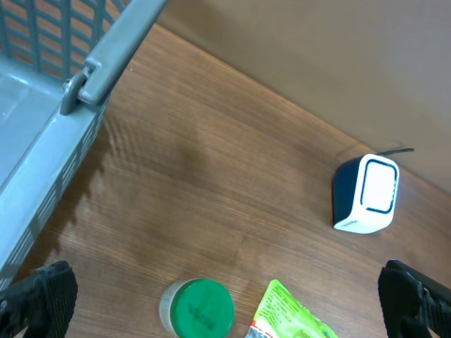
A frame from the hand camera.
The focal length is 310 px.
For an arm entering from the right edge of the camera's view, which of the green packet near (283, 319) or the green round lid is first in line?
1: the green packet
2: the green round lid
1

Which side of the green round lid, right or left as the camera sees it, would you poke so that it slides closer to the green packet near (283, 319)?
1: right
2: left
2

